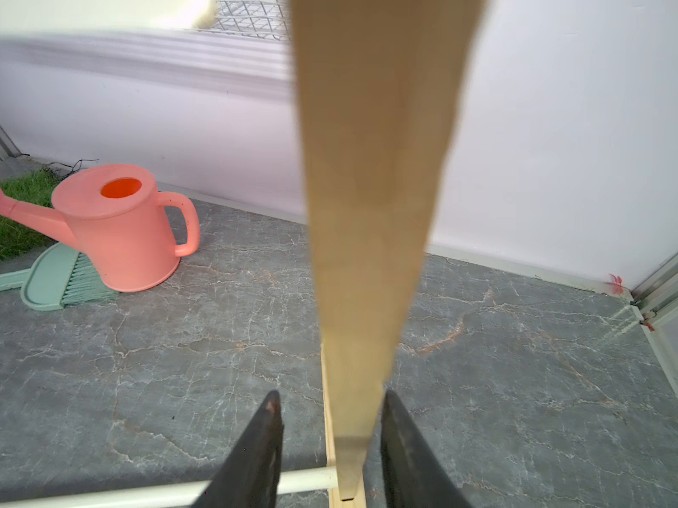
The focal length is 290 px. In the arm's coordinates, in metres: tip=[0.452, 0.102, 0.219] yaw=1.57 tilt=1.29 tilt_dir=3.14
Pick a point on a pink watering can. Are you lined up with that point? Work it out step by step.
Pink watering can: at (107, 217)
Going straight down, the gripper lands at: (329, 421)
Gap right in the image ≈ -0.223 m
Gap up in the image ≈ 0.191 m
Image right, in the arm's axes = (cos(yaw), sin(yaw)) = (cos(1.57), sin(1.57)) = (0.001, 1.000)
Image up, in the arm's axes = (-sin(yaw), cos(yaw)) = (-1.000, 0.001)
Move = gap right × image right + gap up × image up = -0.223 × (0.001, 1.000) + 0.191 × (-1.000, 0.001) = (-0.191, -0.223) m
Target = tip + move = (0.452, 0.102) + (-0.191, -0.223) = (0.261, -0.121) m
Length of the move = √((-0.191)² + (-0.223)²) = 0.294 m
Lined up (within 0.02 m)? 0.294 ≥ 0.02, so no
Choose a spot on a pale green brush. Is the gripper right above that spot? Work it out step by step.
Pale green brush: at (62, 281)
Going straight down, the gripper lands at: (329, 421)
Gap right in the image ≈ -0.342 m
Gap up in the image ≈ 0.202 m
Image right, in the arm's axes = (cos(yaw), sin(yaw)) = (cos(1.57), sin(1.57)) = (0.001, 1.000)
Image up, in the arm's axes = (-sin(yaw), cos(yaw)) = (-1.000, 0.001)
Move = gap right × image right + gap up × image up = -0.342 × (0.001, 1.000) + 0.202 × (-1.000, 0.001) = (-0.202, -0.342) m
Target = tip + move = (0.452, 0.102) + (-0.202, -0.342) = (0.250, -0.240) m
Length of the move = √((-0.202)² + (-0.342)²) = 0.397 m
Lined up (within 0.02 m)? 0.397 ≥ 0.02, so no
